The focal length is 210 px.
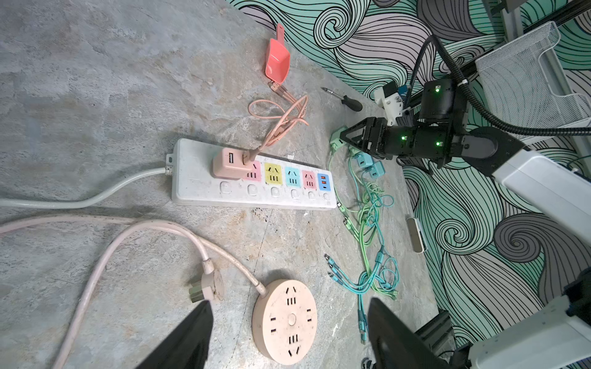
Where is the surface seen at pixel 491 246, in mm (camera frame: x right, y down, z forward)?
(621, 164, 639)

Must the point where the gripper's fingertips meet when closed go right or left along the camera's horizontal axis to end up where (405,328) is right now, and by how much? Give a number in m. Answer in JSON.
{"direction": "right", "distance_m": 0.042}

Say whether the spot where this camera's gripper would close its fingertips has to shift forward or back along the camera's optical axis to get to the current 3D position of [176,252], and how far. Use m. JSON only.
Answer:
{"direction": "forward", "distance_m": 0.162}

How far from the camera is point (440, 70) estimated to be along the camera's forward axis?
725 mm

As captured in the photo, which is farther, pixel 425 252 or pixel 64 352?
pixel 425 252

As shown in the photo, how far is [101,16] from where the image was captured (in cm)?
27.5

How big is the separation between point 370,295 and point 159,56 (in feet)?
1.91

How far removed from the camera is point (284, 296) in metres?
0.30

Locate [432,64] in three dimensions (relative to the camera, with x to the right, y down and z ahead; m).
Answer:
(0.477, -0.396, 0.697)

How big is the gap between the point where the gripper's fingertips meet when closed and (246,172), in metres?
0.20

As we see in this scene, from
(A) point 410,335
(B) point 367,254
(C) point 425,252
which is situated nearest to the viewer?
(A) point 410,335

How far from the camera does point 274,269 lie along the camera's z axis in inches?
13.22

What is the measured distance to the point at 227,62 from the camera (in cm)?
38.9

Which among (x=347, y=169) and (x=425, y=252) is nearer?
(x=347, y=169)

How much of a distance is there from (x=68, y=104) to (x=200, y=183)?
0.522 feet

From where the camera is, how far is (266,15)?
500mm

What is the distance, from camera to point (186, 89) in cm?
32.3

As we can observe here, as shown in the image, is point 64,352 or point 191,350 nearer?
point 191,350

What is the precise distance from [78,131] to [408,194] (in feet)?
2.81

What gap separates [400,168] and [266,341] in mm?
721

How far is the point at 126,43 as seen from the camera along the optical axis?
0.29 meters

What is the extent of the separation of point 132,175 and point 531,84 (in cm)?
90.0

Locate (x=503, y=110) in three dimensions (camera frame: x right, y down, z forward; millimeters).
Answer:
(593, -207, 577)

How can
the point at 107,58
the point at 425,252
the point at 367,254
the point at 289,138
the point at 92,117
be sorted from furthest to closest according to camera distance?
the point at 425,252 > the point at 367,254 > the point at 289,138 > the point at 107,58 > the point at 92,117

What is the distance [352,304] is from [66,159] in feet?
1.61

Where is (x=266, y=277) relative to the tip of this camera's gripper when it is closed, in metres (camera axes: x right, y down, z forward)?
(-0.038, 0.077, 0.228)

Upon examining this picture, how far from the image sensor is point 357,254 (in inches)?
18.96
